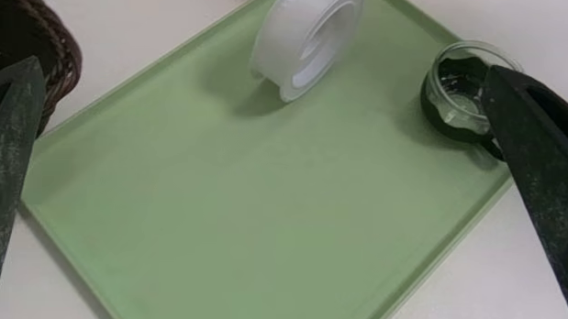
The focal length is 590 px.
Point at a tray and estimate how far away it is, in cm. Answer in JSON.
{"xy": [251, 216], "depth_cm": 44.3}
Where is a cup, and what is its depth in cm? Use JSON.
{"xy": [460, 68], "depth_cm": 49.6}
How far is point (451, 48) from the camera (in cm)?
48.1
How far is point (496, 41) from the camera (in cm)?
55.1
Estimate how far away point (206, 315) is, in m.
0.401
